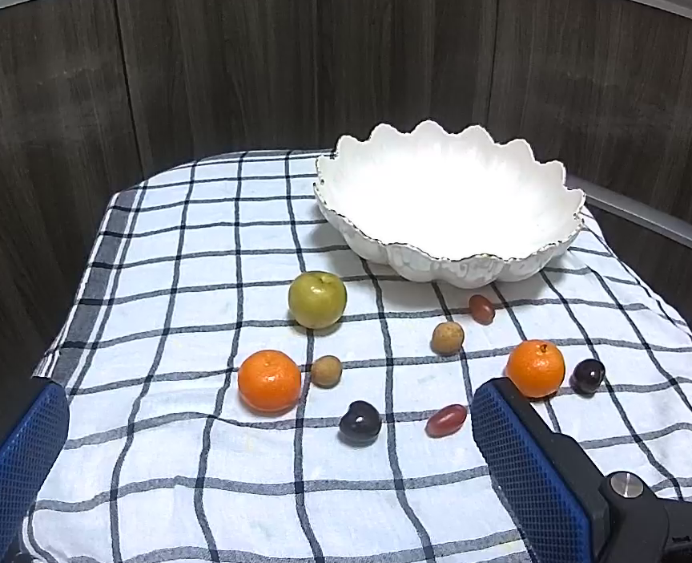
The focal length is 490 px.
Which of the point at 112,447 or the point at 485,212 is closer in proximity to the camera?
the point at 112,447

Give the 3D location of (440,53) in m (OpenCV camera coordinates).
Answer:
(0.177, -0.390, 0.783)

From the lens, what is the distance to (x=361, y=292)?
1.469 ft

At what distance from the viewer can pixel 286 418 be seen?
13.13 inches

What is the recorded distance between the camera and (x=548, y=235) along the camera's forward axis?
0.486m

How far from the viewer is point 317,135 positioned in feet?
3.467

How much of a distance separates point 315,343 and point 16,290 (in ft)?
1.687

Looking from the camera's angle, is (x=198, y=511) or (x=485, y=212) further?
(x=485, y=212)

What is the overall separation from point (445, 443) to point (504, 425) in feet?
0.781

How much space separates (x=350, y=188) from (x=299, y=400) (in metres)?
0.274

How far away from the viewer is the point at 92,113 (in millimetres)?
609

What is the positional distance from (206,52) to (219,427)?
644 mm

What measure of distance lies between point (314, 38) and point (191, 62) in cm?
31.4

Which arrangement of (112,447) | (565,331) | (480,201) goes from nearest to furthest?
(112,447) → (565,331) → (480,201)

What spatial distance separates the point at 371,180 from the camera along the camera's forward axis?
0.568 m

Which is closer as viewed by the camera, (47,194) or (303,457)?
(303,457)

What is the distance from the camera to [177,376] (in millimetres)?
353

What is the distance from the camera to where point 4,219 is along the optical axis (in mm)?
556

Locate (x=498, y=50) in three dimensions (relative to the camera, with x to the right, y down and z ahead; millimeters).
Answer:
(263, -369, 719)

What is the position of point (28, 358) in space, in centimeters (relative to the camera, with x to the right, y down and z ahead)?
(-51.2, 13.7, 67.8)

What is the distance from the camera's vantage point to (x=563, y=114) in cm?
70.9

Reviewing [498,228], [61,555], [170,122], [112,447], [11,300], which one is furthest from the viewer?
[170,122]

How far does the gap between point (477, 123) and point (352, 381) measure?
61.2 cm
